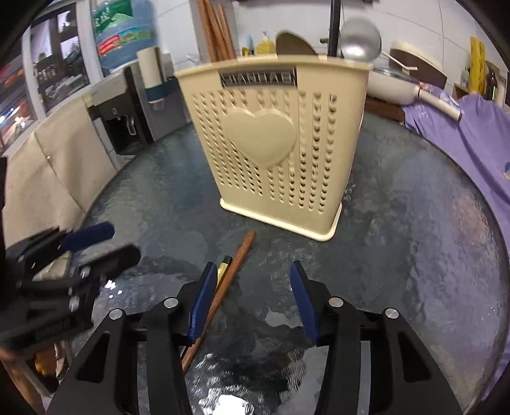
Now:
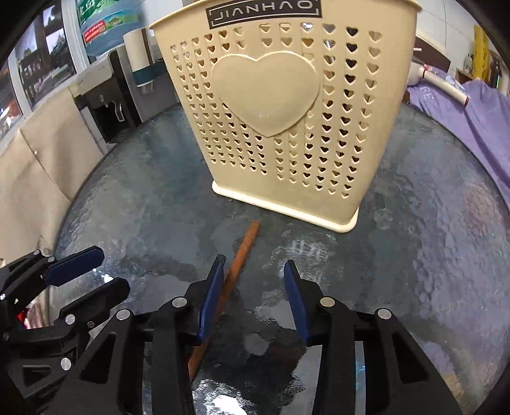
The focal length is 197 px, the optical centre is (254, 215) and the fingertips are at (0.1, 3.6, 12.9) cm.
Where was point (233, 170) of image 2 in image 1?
[237, 191]
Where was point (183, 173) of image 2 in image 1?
[195, 190]
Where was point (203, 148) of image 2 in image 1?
[215, 172]
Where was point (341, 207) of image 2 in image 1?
[320, 221]
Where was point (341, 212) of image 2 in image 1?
[320, 225]
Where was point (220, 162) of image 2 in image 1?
[227, 184]
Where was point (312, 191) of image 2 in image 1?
[297, 208]
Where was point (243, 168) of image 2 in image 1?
[245, 189]
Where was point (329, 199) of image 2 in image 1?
[310, 214]
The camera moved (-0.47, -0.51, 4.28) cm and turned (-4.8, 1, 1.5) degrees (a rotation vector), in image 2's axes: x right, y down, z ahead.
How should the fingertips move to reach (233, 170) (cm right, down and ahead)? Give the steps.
Same point in image 1: (237, 191)
Lens distortion: small
With the camera's turn undone = (237, 191) rotated by (4.8, -1, -1.5) degrees = (232, 174)
Shift in y = 174 − 170 = 4 px, too small to triangulate
Depth ≈ 14.9 cm
Right of the camera = (x − centre x) × depth / focal length = (233 − 254) × 14.9 / 197 = -1.6 cm
Down from the camera = (y − centre y) × depth / focal length = (170 − 215) × 14.9 / 197 = -3.4 cm
Offset = (right, down, depth) − fingertips = (-1.6, -3.4, 14.9) − (0.1, 3.6, 12.9) = (-1.7, -7.0, 2.0) cm
Is that point where the fingertips would close? no
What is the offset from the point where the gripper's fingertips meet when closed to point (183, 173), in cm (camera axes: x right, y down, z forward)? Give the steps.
Same point in image 1: (195, 190)
Lens distortion: small
With the camera's turn undone = (195, 190) rotated by (4.8, -1, -1.5) degrees = (190, 174)
Shift in x = 190 − 183 = 7 px, too small to triangulate
Depth ≈ 21.1 cm
Right of the camera ≈ -8.2 cm
Down from the camera ≈ -4.8 cm
Offset = (right, down, depth) − fingertips = (-8.2, -4.8, 21.1) − (0.1, 3.6, 12.9) = (-8.3, -8.4, 8.2) cm
Is that point where the fingertips would close? no
